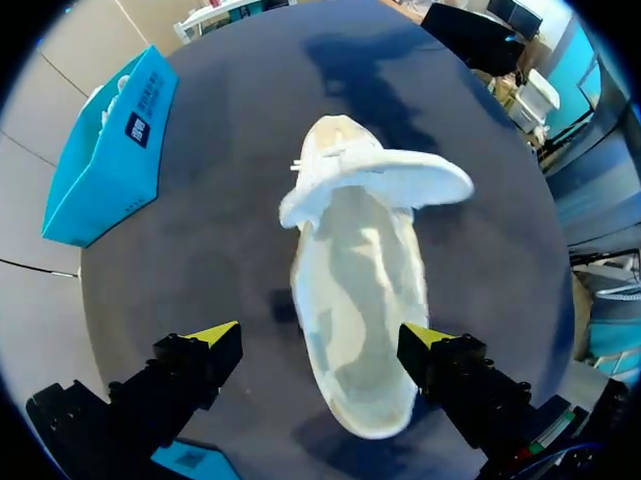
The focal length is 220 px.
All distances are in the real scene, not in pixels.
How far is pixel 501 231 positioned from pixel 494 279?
0.07 metres

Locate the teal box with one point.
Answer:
(109, 155)

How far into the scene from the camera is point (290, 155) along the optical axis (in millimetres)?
263

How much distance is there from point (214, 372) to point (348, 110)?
1.050ft

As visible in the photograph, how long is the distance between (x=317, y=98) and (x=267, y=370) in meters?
0.37

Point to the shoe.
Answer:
(356,301)

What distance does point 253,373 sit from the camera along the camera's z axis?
0.699 feet

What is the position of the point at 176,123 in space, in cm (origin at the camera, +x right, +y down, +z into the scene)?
(-27.1, -22.0, 30.7)

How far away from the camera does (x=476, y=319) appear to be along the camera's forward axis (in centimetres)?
20.1

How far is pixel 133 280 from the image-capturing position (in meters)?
0.25

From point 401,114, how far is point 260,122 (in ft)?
0.67

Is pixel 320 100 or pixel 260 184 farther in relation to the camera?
pixel 320 100

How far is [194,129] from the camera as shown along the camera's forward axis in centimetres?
29.5

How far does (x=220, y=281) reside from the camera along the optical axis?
0.24 m

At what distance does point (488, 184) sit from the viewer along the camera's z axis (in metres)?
0.23

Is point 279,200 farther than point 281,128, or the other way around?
point 281,128

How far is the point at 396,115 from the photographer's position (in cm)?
26.3

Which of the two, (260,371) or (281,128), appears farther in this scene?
(281,128)

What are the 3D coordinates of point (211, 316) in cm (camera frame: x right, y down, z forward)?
(-13.2, 9.1, 23.1)
